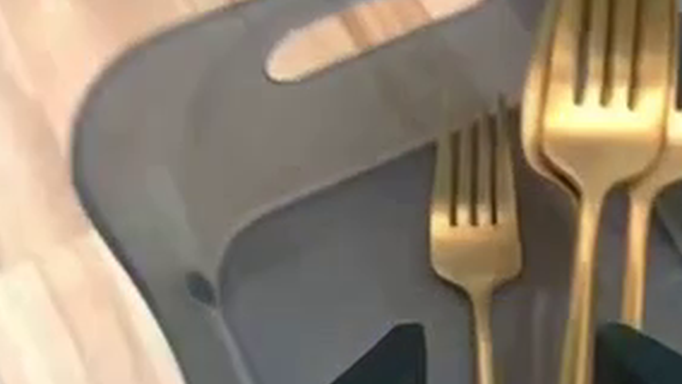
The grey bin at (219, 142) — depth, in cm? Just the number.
22.9
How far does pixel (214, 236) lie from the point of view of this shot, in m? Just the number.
0.219
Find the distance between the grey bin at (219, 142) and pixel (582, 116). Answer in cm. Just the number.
10.8
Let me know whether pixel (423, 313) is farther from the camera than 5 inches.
yes
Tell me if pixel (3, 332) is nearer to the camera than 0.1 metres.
no
